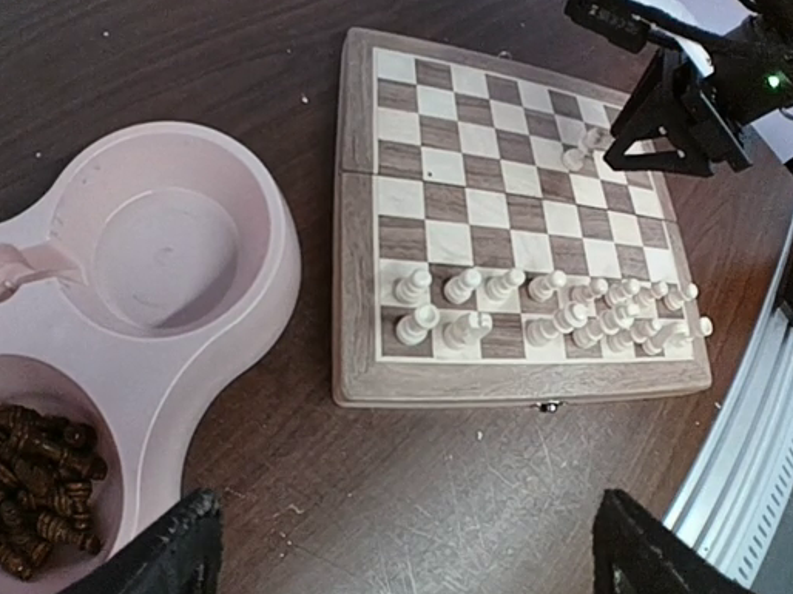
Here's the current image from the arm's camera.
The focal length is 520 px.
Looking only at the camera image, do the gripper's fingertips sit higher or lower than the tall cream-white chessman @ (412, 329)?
Lower.
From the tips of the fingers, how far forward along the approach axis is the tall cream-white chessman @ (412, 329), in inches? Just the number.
7.3
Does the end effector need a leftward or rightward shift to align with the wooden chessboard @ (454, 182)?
right
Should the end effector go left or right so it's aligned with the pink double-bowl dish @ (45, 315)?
left
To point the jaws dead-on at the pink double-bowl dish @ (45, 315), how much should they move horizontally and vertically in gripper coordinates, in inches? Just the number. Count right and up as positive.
[-7.0, -1.1]
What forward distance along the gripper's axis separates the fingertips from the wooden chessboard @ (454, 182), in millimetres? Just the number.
275
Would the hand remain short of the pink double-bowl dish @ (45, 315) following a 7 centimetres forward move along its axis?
Yes.
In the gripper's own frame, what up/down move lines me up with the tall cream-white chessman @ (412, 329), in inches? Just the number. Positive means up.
-2.9
